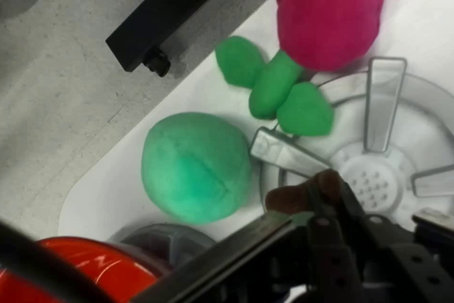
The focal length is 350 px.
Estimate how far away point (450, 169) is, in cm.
17.7
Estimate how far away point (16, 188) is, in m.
0.955
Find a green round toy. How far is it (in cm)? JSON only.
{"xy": [195, 156], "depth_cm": 17.9}
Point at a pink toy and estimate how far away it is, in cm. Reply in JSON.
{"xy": [326, 27], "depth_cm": 16.7}
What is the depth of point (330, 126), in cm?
19.9
